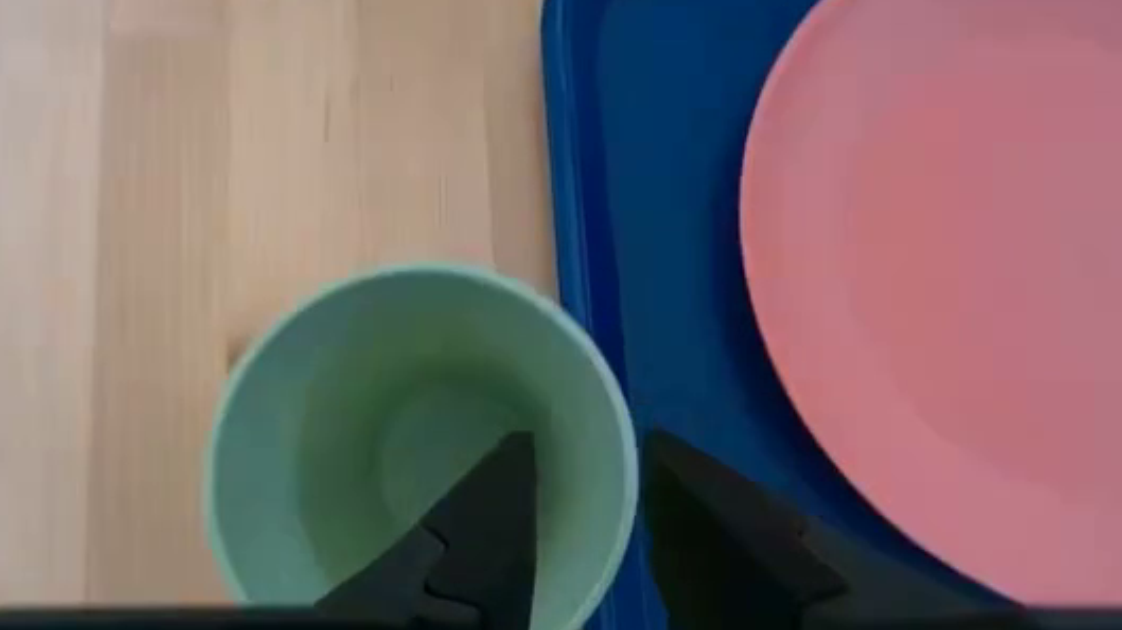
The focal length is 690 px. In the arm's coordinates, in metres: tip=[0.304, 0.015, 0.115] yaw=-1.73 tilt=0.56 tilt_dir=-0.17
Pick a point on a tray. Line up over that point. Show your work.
Tray: at (660, 39)
Spot straight below the gripper: (543, 481)
Offset right in the picture: about 0.045 m
Offset up in the picture: about 0.163 m
Picture right, in the arm's axes = (cos(yaw), sin(yaw)) = (cos(-1.73), sin(-1.73)) = (-0.159, -0.987)
Picture up, in the arm's axes = (-sin(yaw), cos(yaw)) = (0.987, -0.159)
Move = offset right * picture right + offset up * picture up = 0.045 * (-0.159, -0.987) + 0.163 * (0.987, -0.159) = (0.154, -0.070) m
Target = tip + move = (0.304, 0.015) + (0.154, -0.070) = (0.458, -0.055) m
Length of the move = sqrt(0.154^2 + (-0.070)^2) = 0.169 m
Already lined up (within 0.02 m)? 0.169 >= 0.02, so no
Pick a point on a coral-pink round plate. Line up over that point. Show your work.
Coral-pink round plate: at (968, 202)
Spot straight below the gripper: (543, 481)
Offset right in the picture: about 0.151 m
Offset up in the picture: about 0.098 m
Picture right, in the arm's axes = (cos(yaw), sin(yaw)) = (cos(-1.73), sin(-1.73)) = (-0.159, -0.987)
Picture up, in the arm's axes = (-sin(yaw), cos(yaw)) = (0.987, -0.159)
Move = offset right * picture right + offset up * picture up = 0.151 * (-0.159, -0.987) + 0.098 * (0.987, -0.159) = (0.073, -0.165) m
Target = tip + move = (0.304, 0.015) + (0.073, -0.165) = (0.377, -0.150) m
Length of the move = sqrt(0.073^2 + (-0.165)^2) = 0.180 m
Already lined up (within 0.02 m)? 0.180 >= 0.02, so no
